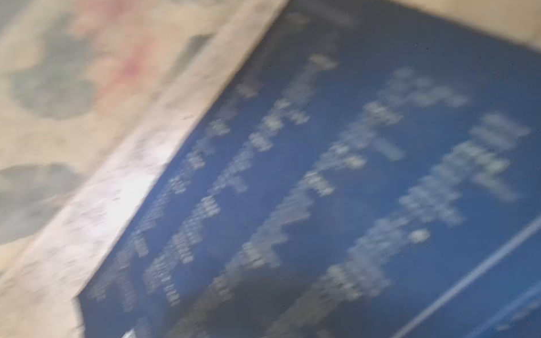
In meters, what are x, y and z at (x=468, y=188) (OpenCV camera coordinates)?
(0.052, 0.006, 0.124)

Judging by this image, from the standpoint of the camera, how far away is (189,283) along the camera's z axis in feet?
0.53

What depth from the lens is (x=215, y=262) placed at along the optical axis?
16.0cm

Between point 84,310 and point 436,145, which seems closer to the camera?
point 436,145

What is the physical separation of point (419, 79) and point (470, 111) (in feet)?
0.07

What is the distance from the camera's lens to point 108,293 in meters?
0.19

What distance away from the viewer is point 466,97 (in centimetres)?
13.5

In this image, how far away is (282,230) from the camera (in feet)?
0.49

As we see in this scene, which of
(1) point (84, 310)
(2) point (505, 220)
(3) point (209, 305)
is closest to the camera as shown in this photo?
(2) point (505, 220)

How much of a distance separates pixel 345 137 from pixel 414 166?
26 mm

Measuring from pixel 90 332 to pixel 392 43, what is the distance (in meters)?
0.18

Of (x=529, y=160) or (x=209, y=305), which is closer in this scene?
(x=529, y=160)

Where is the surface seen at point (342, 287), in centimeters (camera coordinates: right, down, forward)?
(2.2, 3.6, 13.1)

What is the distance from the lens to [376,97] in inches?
5.94

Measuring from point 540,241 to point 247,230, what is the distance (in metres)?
0.09

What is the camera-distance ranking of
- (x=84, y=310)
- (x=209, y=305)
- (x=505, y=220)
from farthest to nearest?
(x=84, y=310) > (x=209, y=305) > (x=505, y=220)

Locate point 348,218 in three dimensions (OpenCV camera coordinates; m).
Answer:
(0.024, 0.016, 0.138)

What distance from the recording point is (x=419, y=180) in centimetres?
13.1

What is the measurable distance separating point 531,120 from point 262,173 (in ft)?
0.27

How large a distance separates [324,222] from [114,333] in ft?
0.38

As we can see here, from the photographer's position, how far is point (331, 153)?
152 mm

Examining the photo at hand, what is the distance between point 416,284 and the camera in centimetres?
12.1

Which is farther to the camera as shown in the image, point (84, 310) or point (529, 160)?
point (84, 310)
